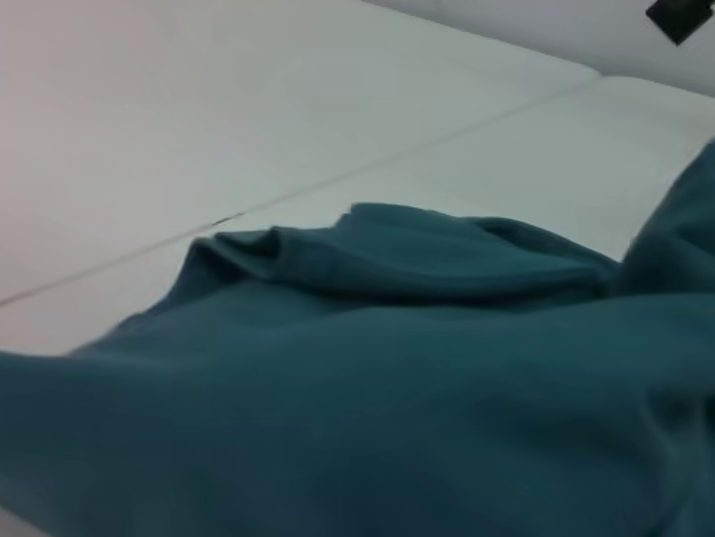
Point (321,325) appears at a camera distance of 8.8 inches.
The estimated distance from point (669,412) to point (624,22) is 24.2 inches.
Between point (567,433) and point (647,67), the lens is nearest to point (567,433).
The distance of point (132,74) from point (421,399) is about 19.9 inches.
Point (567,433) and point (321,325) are 2.6 inches apart.
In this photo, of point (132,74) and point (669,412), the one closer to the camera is point (669,412).
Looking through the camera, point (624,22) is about 30.4 inches away.
